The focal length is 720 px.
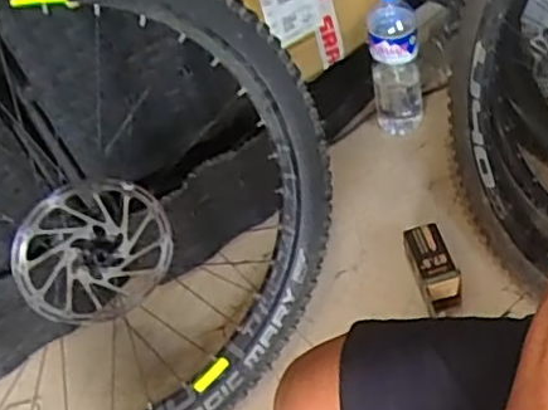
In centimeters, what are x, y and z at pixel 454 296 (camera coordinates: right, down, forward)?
(27.9, 14.1, 108.5)

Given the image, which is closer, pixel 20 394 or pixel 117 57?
pixel 117 57

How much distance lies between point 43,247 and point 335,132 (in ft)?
2.35

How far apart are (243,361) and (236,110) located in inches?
15.07

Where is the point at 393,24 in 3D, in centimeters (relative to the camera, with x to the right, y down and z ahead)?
(21.3, -31.8, 125.1)

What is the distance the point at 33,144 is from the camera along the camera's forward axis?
3.265 feet

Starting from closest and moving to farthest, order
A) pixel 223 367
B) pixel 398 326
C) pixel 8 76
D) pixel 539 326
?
pixel 539 326 < pixel 398 326 < pixel 8 76 < pixel 223 367

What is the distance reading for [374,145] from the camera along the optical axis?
1.41m

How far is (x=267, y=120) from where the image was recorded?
3.315 feet

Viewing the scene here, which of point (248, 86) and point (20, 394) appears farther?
point (20, 394)

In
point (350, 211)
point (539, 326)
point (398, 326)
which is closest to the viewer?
point (539, 326)

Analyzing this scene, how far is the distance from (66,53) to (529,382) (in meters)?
0.77

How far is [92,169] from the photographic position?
1120 millimetres

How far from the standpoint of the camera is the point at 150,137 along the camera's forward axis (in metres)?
1.14

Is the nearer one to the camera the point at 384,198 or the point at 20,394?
the point at 20,394

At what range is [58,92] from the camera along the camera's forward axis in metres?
1.01

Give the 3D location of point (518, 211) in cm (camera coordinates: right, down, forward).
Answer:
(39.8, 1.1, 112.7)

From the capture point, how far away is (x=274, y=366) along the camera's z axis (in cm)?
110.1

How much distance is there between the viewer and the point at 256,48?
3.108 ft

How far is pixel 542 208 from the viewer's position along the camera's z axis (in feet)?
3.69

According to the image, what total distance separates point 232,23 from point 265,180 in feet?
1.16

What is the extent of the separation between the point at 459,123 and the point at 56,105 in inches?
24.50

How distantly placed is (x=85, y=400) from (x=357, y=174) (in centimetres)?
59.8
